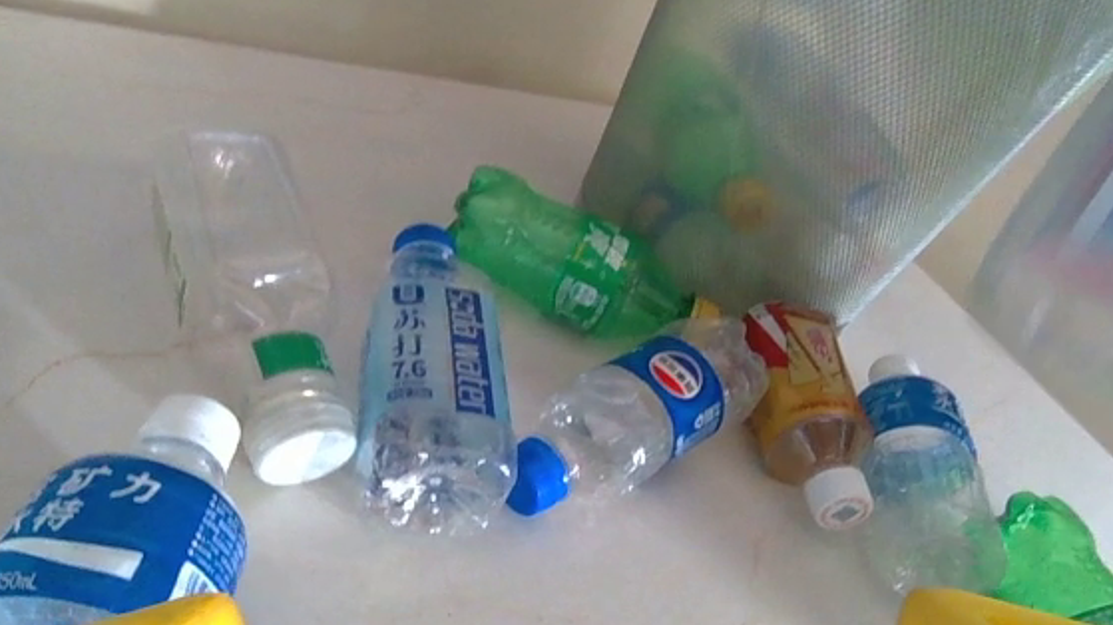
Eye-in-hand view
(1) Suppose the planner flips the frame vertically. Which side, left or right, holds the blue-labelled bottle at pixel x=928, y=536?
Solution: right
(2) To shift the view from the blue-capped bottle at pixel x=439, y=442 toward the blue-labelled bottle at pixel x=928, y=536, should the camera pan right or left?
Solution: right
